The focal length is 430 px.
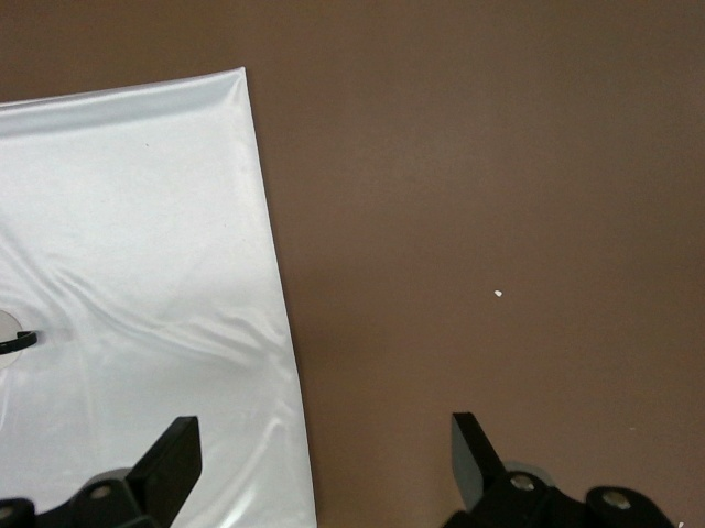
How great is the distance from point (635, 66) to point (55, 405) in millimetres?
939

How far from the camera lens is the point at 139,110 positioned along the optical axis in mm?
567

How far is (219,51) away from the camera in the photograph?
56.0cm

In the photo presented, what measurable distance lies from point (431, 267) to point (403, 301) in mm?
61

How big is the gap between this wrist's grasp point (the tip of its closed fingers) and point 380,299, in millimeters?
441

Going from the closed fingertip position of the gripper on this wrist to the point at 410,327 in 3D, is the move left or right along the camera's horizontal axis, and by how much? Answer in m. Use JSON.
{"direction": "right", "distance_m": 0.089}

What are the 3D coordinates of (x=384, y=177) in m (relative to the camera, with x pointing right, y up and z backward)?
(0.041, 0.120, -0.581)

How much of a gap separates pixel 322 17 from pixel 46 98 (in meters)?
0.384

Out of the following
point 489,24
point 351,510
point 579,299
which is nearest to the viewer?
point 489,24

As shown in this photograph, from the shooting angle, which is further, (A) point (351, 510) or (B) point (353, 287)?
(A) point (351, 510)

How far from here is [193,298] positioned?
0.600 meters

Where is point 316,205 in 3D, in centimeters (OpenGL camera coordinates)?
(-5.3, 8.3, -58.6)

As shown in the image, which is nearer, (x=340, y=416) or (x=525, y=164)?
(x=525, y=164)

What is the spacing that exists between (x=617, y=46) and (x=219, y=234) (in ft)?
1.937

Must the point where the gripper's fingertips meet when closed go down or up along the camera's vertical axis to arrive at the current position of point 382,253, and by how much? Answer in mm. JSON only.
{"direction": "up", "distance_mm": 77}

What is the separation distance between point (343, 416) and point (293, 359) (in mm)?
113

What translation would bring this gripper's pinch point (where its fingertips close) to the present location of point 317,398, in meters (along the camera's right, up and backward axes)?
(-0.044, -0.134, -0.456)

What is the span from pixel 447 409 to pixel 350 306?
0.688 ft

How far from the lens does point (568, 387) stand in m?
0.618

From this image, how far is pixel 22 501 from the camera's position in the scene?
0.098 meters

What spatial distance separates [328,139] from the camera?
57.4cm

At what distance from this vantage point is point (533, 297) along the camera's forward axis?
1.973 ft

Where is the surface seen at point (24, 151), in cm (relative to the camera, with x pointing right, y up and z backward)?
(-44.9, 15.6, -57.3)

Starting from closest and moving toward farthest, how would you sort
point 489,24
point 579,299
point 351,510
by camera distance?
point 489,24
point 579,299
point 351,510

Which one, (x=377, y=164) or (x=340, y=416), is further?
(x=340, y=416)

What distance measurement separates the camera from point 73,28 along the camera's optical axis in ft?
1.822

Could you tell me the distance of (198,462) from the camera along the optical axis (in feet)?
0.495
